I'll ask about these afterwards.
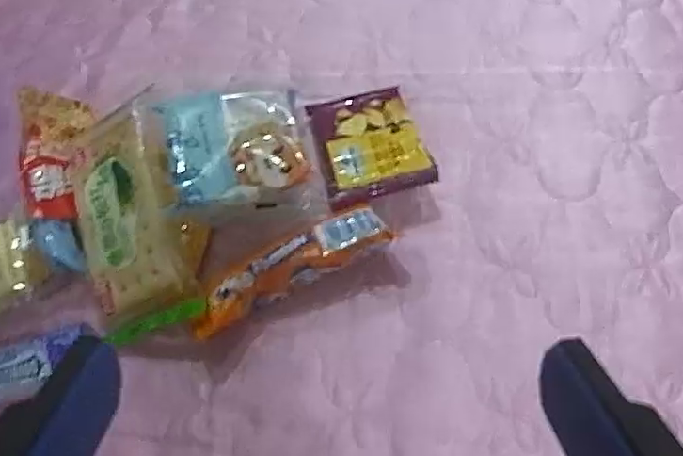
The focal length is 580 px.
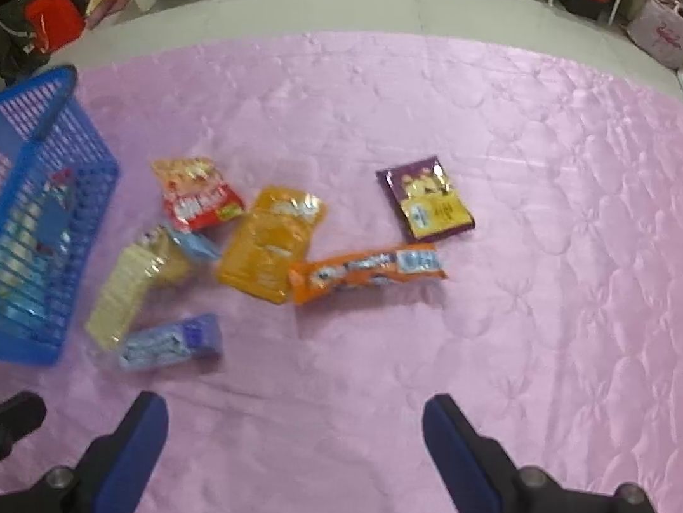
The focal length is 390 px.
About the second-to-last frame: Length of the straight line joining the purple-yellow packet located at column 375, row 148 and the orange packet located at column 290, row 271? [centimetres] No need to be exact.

8cm

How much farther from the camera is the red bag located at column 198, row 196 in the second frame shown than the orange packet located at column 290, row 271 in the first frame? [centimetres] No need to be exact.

5cm

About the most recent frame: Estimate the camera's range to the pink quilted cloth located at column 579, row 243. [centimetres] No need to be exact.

25cm

